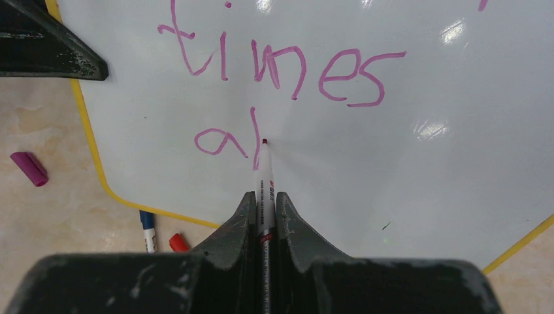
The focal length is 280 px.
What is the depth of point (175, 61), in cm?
17.0
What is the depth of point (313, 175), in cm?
20.7
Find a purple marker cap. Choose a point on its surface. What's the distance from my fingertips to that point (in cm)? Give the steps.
Where the fingertips would meet: pixel (269, 198), depth ≈ 14.9 cm
Purple marker cap: pixel (23, 158), depth ≈ 28.5 cm
Forward = object depth - fingertip depth = 28.5 - 14.9 = 13.6 cm
Right of the fingertips ≈ -25.5 cm
Down from the fingertips ≈ -2.1 cm
Total distance = √(forward² + right² + down²) = √(13.6² + (-25.5)² + (-2.1)²) = 29.0 cm
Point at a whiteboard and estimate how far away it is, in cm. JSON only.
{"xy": [402, 120], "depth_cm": 17.1}
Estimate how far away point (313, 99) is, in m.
0.172
